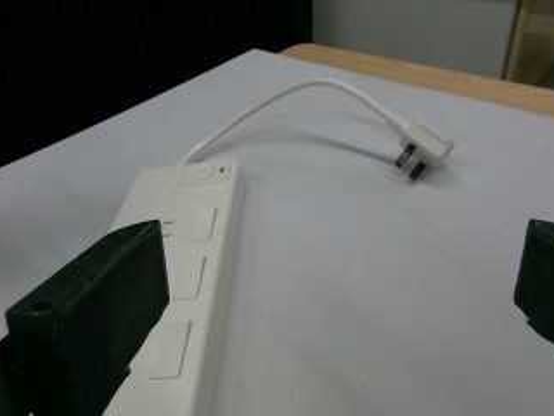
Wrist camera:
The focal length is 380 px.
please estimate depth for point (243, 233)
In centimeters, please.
27.5 cm
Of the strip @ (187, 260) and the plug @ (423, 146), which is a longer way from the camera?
the plug
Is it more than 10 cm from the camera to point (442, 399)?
yes
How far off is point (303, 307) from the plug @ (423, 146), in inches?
5.6 in
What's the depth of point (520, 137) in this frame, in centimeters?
29.8 cm
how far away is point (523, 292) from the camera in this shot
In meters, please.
0.082 m
